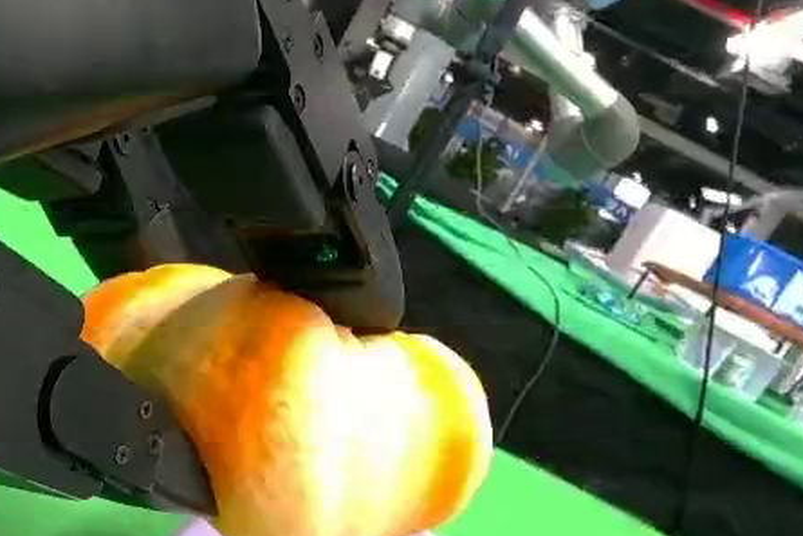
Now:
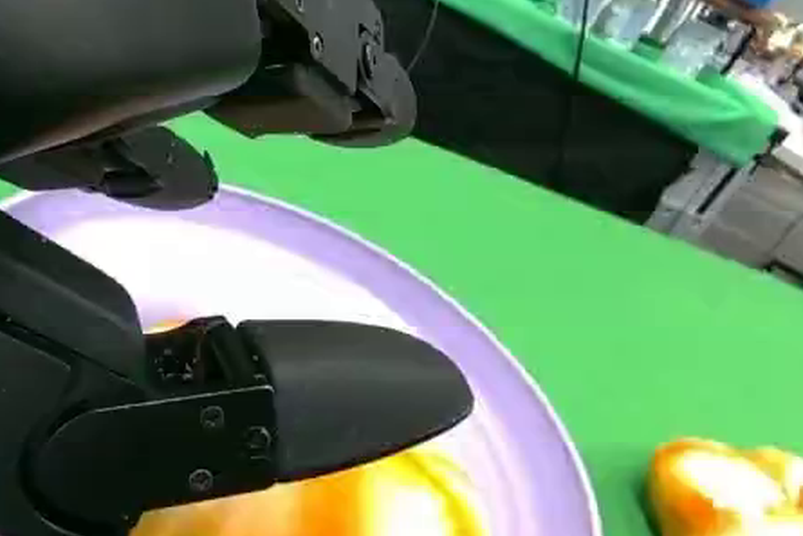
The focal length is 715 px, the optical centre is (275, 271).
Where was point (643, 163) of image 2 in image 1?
[778, 525]
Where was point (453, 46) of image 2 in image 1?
[571, 374]
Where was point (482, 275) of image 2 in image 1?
out of view
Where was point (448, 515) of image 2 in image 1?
out of view
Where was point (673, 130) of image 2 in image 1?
out of view
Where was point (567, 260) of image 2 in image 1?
out of view
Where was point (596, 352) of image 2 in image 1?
out of view
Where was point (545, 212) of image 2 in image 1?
out of view
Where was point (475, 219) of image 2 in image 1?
out of view
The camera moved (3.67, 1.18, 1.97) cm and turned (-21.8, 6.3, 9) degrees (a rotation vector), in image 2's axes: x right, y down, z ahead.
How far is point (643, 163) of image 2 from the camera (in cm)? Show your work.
Same point in image 1: (778, 525)
Lens distortion: too large to triangulate
Depth by eye: about 85.5 cm
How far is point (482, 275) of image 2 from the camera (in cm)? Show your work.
Same point in image 1: out of view, so can't triangulate
Depth by eye: about 35.8 cm
